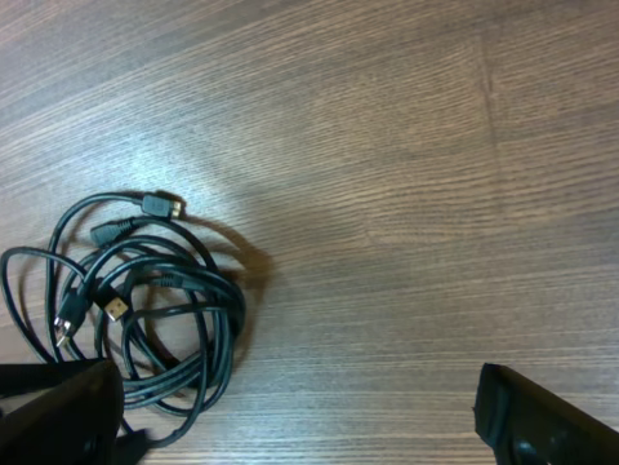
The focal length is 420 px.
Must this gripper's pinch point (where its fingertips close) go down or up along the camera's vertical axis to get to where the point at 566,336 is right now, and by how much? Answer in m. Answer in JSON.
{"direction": "down", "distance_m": 0.022}

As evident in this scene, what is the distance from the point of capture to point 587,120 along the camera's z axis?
8.14 inches

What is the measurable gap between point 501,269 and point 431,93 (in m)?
0.103

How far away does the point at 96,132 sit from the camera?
0.969 feet

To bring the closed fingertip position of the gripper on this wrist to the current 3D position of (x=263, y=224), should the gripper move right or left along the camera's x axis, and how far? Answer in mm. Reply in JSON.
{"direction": "left", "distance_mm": 28}

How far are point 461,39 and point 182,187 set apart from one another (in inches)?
7.52

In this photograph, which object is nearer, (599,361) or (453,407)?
(599,361)

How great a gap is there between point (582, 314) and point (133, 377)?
29.9 cm

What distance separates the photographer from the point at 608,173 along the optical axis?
20.8 centimetres

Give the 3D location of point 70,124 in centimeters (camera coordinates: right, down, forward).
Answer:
(-17.5, -7.9, 30.1)

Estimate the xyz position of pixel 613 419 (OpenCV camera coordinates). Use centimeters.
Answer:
(16.5, 10.1, 22.7)

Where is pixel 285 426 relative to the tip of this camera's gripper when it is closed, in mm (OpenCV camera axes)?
(-15, 101, 196)

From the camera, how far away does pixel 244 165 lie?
0.266 metres

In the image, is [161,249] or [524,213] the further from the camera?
[161,249]

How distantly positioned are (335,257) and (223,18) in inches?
6.35

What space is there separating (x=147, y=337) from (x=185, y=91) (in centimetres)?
18.0

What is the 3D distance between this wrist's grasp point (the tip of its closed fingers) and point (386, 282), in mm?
163

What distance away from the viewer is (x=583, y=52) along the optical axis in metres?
0.202

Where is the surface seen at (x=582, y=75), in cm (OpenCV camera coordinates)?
(13.4, -7.7, 20.4)

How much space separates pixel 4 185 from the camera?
33.1 centimetres

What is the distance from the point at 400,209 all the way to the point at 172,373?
19.1cm

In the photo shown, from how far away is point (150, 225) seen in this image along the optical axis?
11.61 inches

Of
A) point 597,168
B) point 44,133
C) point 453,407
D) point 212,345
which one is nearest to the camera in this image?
point 597,168

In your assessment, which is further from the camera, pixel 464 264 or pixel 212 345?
pixel 212 345

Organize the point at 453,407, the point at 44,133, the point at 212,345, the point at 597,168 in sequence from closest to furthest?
the point at 597,168 → the point at 453,407 → the point at 212,345 → the point at 44,133

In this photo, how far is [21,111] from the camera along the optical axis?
1.026 feet

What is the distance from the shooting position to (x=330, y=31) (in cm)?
23.6
